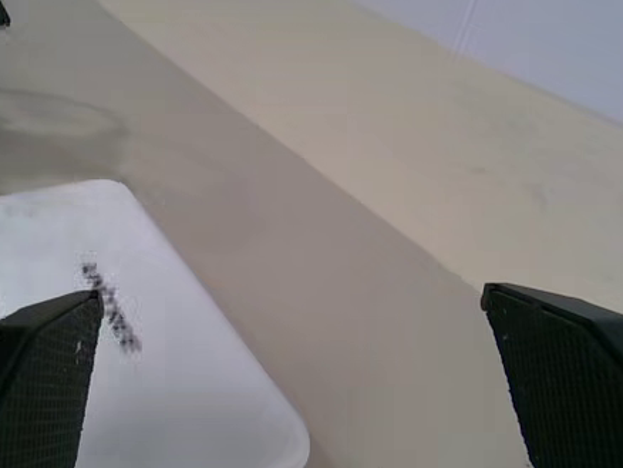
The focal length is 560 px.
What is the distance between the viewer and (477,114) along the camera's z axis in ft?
1.942

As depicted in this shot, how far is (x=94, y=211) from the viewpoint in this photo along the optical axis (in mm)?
269

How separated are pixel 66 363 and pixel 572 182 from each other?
493 mm

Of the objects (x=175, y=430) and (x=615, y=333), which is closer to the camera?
(x=615, y=333)

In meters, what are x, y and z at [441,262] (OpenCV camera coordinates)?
(0.078, 0.018, 0.350)

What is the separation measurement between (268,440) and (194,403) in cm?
2.9

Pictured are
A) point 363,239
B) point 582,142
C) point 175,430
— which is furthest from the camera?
point 582,142

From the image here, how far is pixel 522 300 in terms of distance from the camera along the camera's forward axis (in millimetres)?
94

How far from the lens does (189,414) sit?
184mm

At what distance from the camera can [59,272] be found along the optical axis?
0.231m

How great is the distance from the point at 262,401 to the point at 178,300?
0.204 ft

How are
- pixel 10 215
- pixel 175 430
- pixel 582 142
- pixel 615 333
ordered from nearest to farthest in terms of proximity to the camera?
pixel 615 333 → pixel 175 430 → pixel 10 215 → pixel 582 142

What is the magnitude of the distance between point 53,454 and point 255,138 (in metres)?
0.381

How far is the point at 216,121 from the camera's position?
1.480ft

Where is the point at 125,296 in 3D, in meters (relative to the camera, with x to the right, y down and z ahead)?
(-0.078, 0.026, 0.229)

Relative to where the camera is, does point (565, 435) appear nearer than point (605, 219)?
Yes

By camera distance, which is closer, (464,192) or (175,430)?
(175,430)

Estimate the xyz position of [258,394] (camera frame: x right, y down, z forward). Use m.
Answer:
(-0.019, 0.058, 0.200)

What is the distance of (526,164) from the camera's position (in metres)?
0.511

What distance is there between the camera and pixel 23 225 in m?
0.250

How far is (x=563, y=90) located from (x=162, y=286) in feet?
1.873

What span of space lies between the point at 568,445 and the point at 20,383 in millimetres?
72

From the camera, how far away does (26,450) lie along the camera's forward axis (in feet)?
0.208
